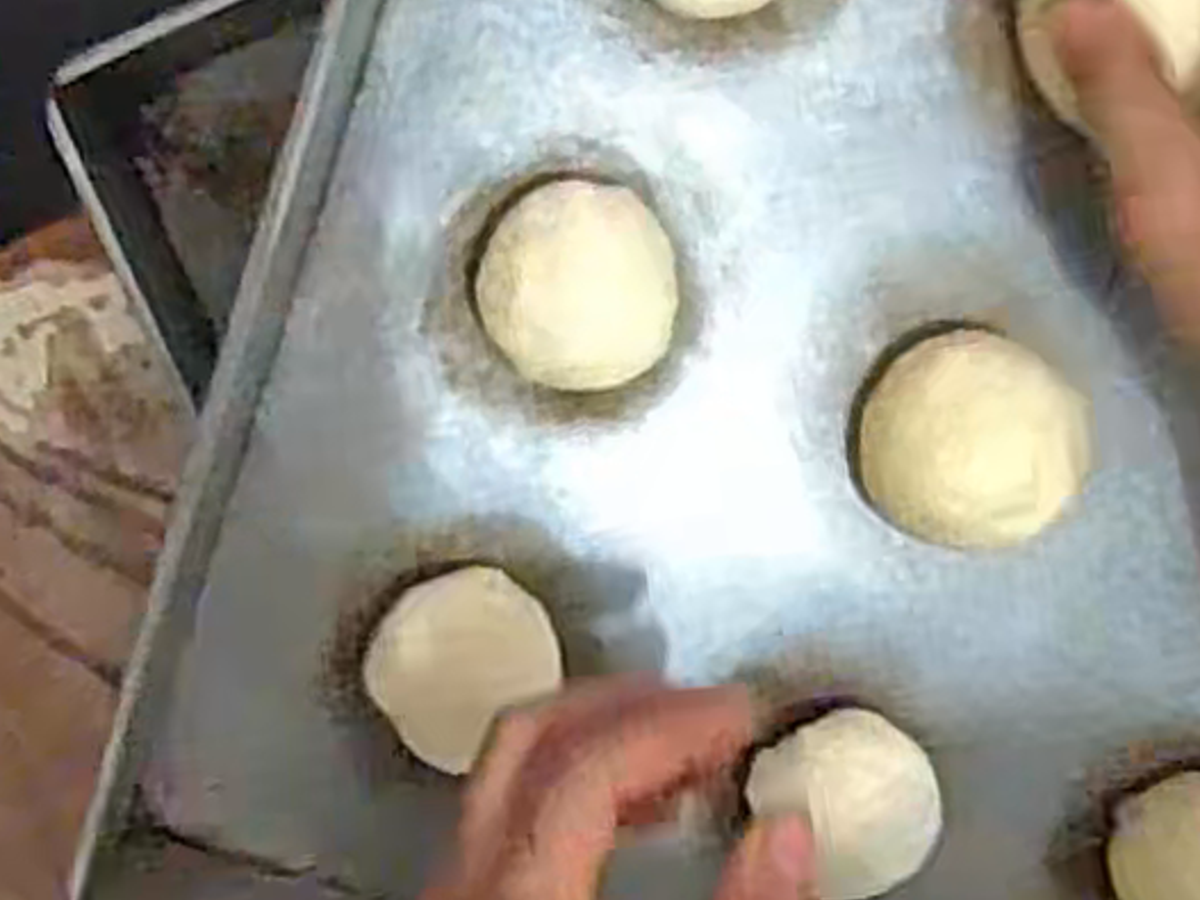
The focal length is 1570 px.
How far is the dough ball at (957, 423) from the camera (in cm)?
44.8
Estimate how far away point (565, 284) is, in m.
0.429
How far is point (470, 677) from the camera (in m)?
0.442
